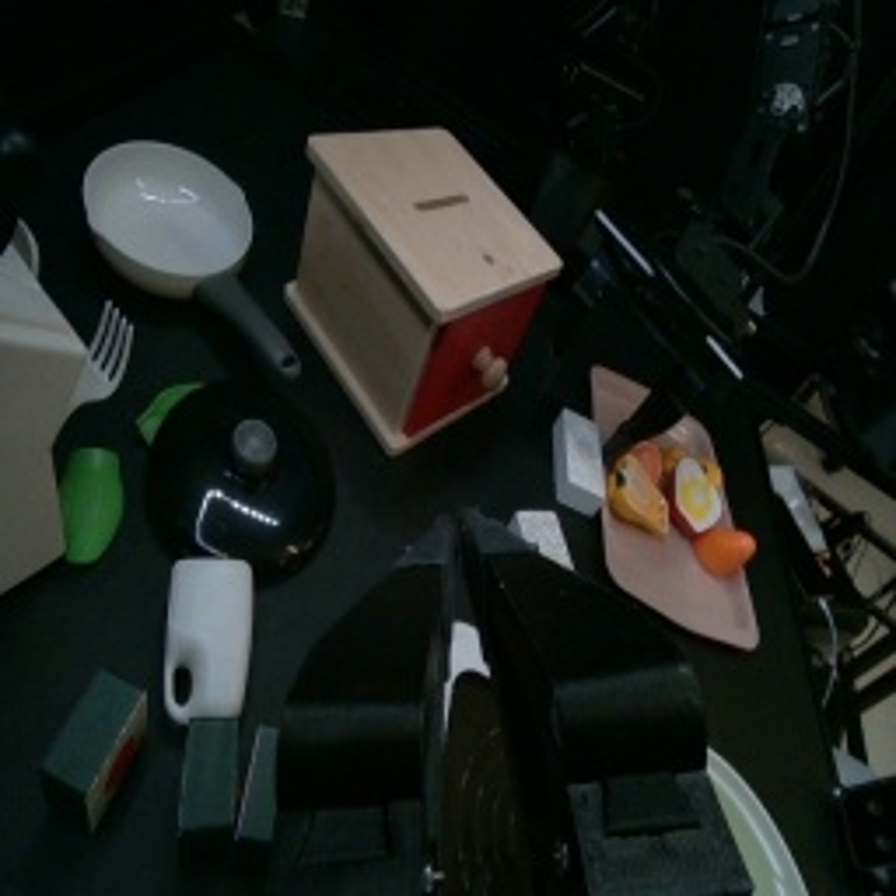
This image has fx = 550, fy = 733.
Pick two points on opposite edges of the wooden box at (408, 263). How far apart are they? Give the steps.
True span ≈ 15.6 cm
Opposite edges: (310, 328), (505, 199)
Apparent span = √((505 - 310)² + (328 - 199)²) = 234 px
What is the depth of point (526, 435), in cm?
43.0
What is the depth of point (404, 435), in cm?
36.6
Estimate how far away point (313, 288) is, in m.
0.381
